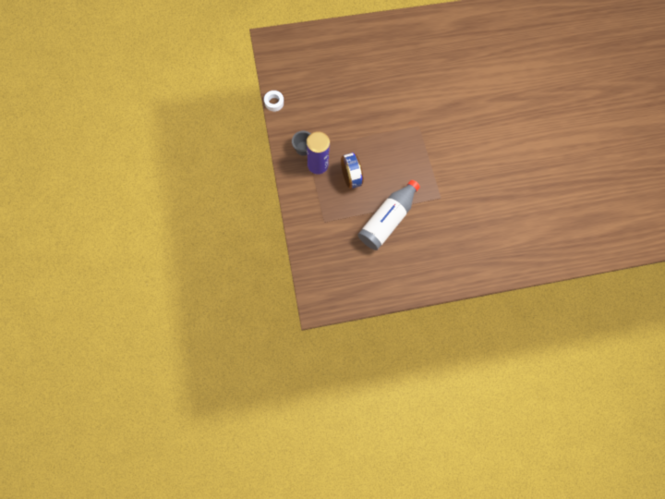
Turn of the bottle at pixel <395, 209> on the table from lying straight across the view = 51°
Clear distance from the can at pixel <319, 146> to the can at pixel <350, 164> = 1.2 inches
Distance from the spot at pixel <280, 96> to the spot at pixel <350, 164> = 11.6 inches
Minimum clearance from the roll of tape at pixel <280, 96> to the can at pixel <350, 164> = 9.0 inches
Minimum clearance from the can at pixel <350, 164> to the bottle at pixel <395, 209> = 2.8 inches
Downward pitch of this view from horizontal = 75°
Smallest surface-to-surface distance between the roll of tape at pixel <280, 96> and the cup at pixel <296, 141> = 4.1 inches
